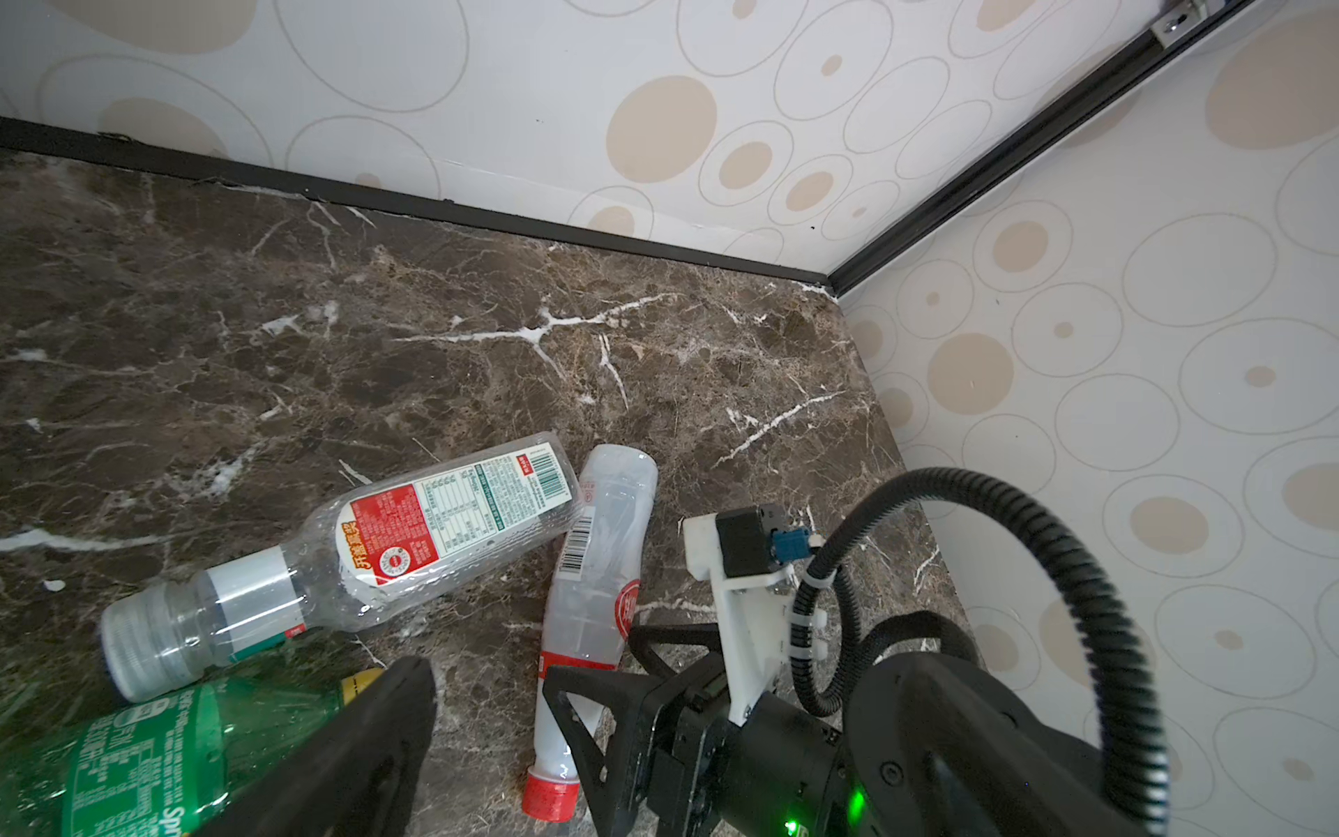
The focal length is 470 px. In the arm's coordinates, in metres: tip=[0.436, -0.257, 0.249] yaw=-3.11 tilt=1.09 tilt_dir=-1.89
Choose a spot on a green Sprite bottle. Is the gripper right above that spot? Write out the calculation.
Green Sprite bottle: pixel (137, 774)
Where the gripper would land: (437, 694)
Gap right in the picture ~ -0.104 m
Gap up in the picture ~ -0.024 m
Picture right, in the arm's axes = (cos(yaw), sin(yaw)) = (cos(-3.11), sin(-3.11)) = (-1.000, -0.032)
Picture up, in the arm's axes = (-sin(yaw), cos(yaw)) = (0.032, -1.000)
Move = gap right * picture right + gap up * picture up = -0.104 * (-1.000, -0.032) + (-0.024) * (0.032, -1.000) = (0.103, 0.027) m
Target = tip + move = (0.436, -0.257) + (0.103, 0.027) = (0.539, -0.230) m
Length of the move = sqrt(0.103**2 + 0.027**2) = 0.106 m
Lined up (within 0.02 m)? 0.106 >= 0.02, so no
